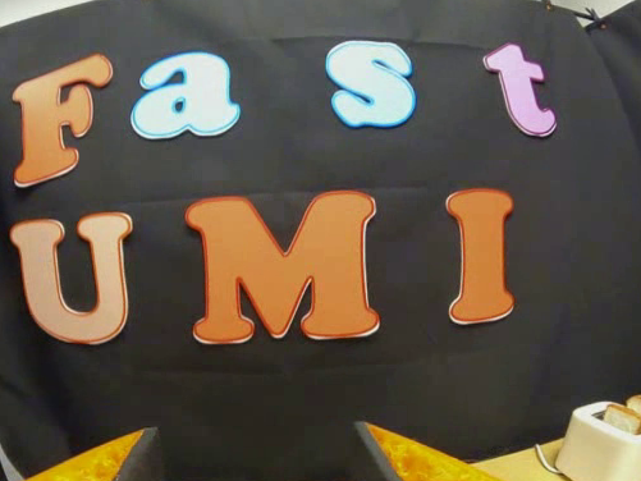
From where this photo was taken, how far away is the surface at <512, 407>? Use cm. The depth is 77.7 cm.
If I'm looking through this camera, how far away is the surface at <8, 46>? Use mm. Depth: 791 mm.
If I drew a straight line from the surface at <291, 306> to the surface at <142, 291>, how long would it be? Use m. I get 0.306 m.
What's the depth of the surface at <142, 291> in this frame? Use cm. It's about 76.8 cm away.
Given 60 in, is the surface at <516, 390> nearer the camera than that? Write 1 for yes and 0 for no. 1
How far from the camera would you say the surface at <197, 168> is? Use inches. It's roughly 31.5 in from the lens.
